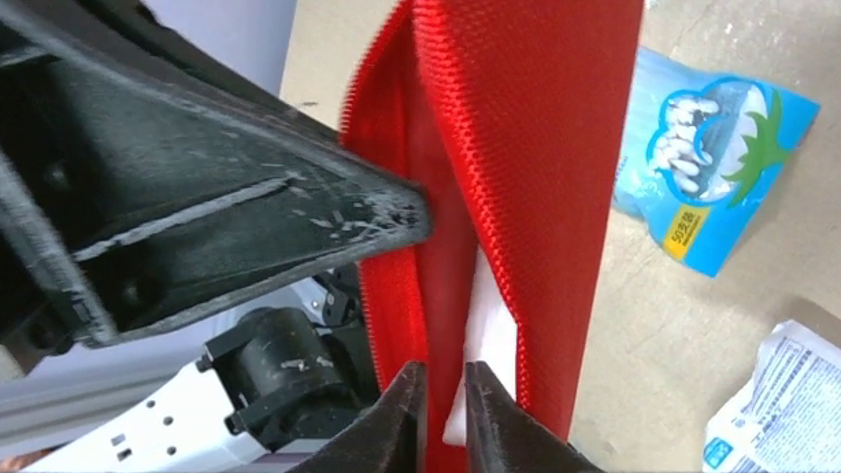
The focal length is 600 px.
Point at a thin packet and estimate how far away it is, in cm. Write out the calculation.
Pixel: (717, 126)
Opposite edges: (654, 240), (731, 74)
Size in the image = √((731 - 654)² + (240 - 74)²) = 183 px
Actual size ≈ 8.4 cm
Distance from the camera = focal length · actual size / size in the image = 600 · 8.4 / 183 = 27.5 cm
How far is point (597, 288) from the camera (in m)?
0.351
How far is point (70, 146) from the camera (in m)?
0.128
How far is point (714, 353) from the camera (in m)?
0.308
